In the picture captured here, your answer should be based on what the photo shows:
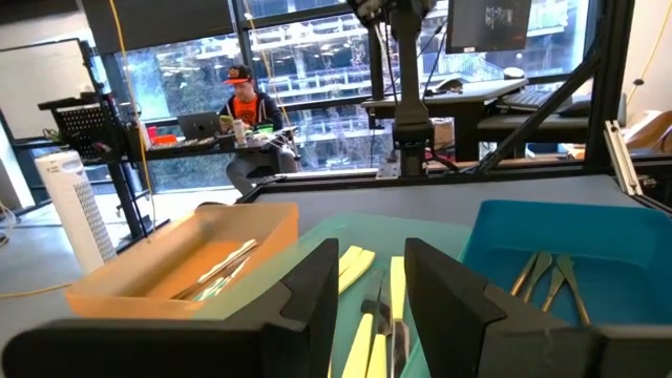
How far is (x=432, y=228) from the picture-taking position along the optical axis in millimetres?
416

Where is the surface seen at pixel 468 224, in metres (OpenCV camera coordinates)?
(0.206, 0.050, 0.540)

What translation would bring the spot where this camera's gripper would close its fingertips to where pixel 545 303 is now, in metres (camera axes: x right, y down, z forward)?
(0.199, 0.094, 0.232)

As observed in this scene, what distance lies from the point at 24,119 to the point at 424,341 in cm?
426.5

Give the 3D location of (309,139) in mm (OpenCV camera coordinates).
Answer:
(-270, -484, 3093)

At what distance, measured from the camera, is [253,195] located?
790 mm

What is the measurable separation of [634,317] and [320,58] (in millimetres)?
2894

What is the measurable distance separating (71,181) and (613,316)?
2.025m

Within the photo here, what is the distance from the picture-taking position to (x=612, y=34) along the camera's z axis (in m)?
0.595

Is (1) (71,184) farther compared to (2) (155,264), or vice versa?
(1) (71,184)

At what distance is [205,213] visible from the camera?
573 millimetres

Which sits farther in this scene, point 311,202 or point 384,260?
point 311,202

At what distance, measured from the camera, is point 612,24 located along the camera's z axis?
0.592m

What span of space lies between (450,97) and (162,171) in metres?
3.241

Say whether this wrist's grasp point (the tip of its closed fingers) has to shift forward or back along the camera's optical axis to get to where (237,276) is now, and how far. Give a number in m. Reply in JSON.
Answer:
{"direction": "forward", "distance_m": 0.239}

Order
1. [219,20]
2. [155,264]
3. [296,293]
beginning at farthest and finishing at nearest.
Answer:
[219,20]
[155,264]
[296,293]

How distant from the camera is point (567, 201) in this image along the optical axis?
57.6 cm

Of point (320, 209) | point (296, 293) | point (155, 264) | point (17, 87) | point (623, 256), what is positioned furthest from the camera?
point (17, 87)

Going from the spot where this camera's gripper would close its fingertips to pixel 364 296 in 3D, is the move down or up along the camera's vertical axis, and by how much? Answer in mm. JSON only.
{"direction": "down", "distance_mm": 100}

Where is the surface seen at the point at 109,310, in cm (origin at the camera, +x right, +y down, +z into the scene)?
(-23.1, 11.9, 33.9)

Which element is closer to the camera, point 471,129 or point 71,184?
point 471,129

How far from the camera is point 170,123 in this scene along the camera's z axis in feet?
9.021

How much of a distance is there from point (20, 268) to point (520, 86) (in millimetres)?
3522

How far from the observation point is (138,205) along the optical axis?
297.5cm

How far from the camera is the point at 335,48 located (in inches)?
112.17

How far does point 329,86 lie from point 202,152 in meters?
1.282

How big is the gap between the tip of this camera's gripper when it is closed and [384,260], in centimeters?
35.9
